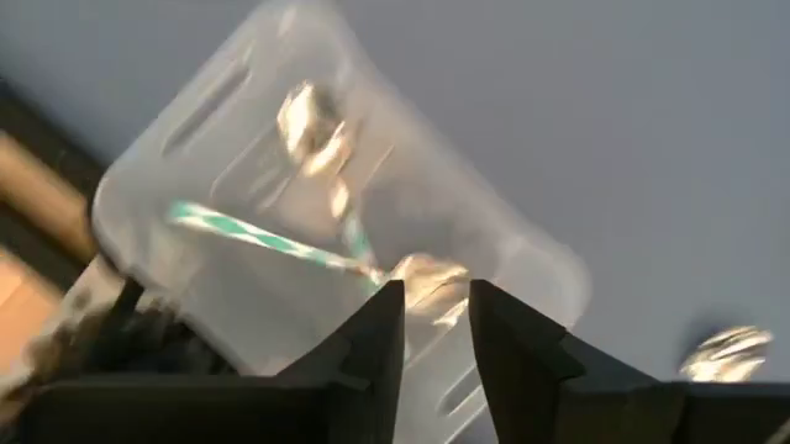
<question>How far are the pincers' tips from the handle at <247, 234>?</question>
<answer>17.6 cm from the fingertips.</answer>
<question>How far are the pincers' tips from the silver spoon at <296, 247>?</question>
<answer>16.2 cm from the fingertips.</answer>
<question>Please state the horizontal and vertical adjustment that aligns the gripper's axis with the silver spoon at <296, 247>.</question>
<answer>It's 7.5 cm left and 4.4 cm down.</answer>
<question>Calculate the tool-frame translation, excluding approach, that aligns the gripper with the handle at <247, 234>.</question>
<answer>The gripper should go 10.6 cm left and 3.5 cm down.</answer>
